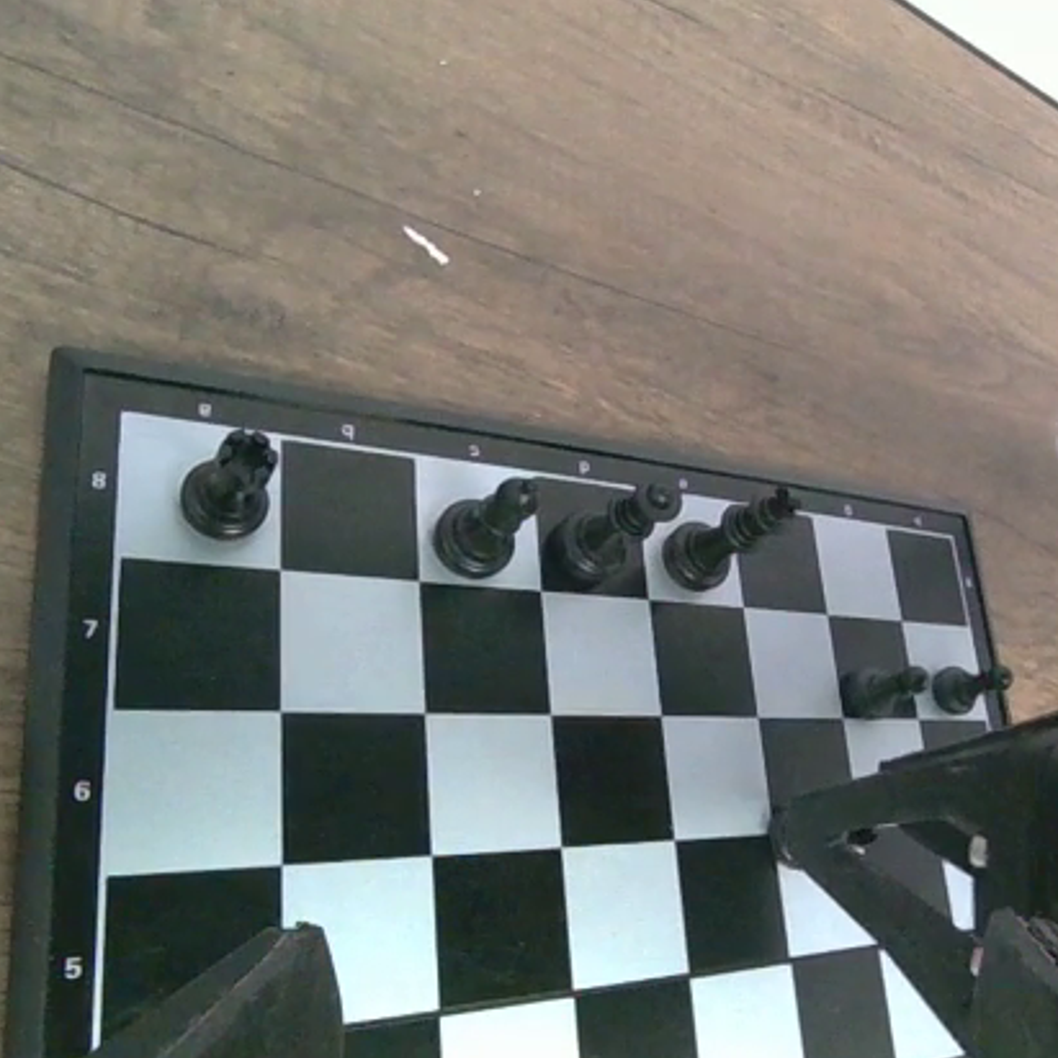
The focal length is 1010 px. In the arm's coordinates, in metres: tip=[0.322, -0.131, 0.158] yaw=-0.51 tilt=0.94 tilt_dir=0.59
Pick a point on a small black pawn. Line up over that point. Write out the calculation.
Small black pawn: at (222, 492)
Going straight down, the gripper lands at: (291, 997)
Gap right in the picture: about -0.032 m
Gap up in the picture: about 0.096 m
Picture right, in the arm's axes = (cos(yaw), sin(yaw)) = (cos(-0.51), sin(-0.51)) = (0.873, -0.488)
Picture up, in the arm's axes = (-sin(yaw), cos(yaw)) = (0.488, 0.873)
Move = gap right * picture right + gap up * picture up = -0.032 * (0.873, -0.488) + 0.096 * (0.488, 0.873) = (0.019, 0.099) m
Target = tip + move = (0.322, -0.131) + (0.019, 0.099) = (0.341, -0.032) m
Distance to move = sqrt(0.019^2 + 0.099^2) = 0.101 m
Already lined up (within 0.02 m)? 0.101 >= 0.02, so no
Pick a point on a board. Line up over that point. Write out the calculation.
Board: at (508, 781)
Going straight down, the gripper lands at: (291, 997)
Gap right in the picture: about 0.040 m
Gap up in the picture: about 0.047 m
Picture right, in the arm's axes = (cos(yaw), sin(yaw)) = (cos(-0.51), sin(-0.51)) = (0.873, -0.488)
Picture up, in the arm's axes = (-sin(yaw), cos(yaw)) = (0.488, 0.873)
Move = gap right * picture right + gap up * picture up = 0.040 * (0.873, -0.488) + 0.047 * (0.488, 0.873) = (0.058, 0.022) m
Target = tip + move = (0.322, -0.131) + (0.058, 0.022) = (0.380, -0.109) m
Distance to move = sqrt(0.058^2 + 0.022^2) = 0.062 m
Already lined up (within 0.02 m)? 0.062 >= 0.02, so no
